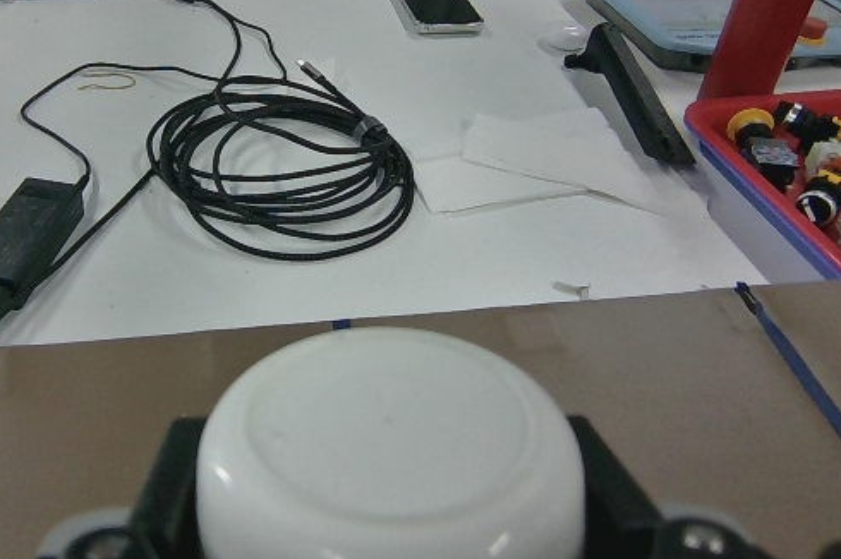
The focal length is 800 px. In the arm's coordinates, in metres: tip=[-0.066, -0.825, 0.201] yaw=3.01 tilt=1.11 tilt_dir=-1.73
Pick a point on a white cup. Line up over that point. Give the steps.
White cup: at (369, 451)
Spot straight below the gripper: (376, 455)
Error right in the image ≈ -0.005 m
Error up in the image ≈ -0.025 m
Image right, in the arm's axes = (cos(yaw), sin(yaw)) = (cos(3.01), sin(3.01)) = (-0.991, 0.131)
Image up, in the arm's axes = (-sin(yaw), cos(yaw)) = (-0.131, -0.991)
Move = error right × image right + error up × image up = -0.005 × (-0.991, 0.131) + (-0.025) × (-0.131, -0.991) = (0.008, 0.024) m
Target = tip + move = (-0.066, -0.825) + (0.008, 0.024) = (-0.058, -0.801) m
Length of the move = √(0.008² + 0.024²) = 0.025 m
Already lined up (within 0.02 m)? 0.025 ≥ 0.02, so no
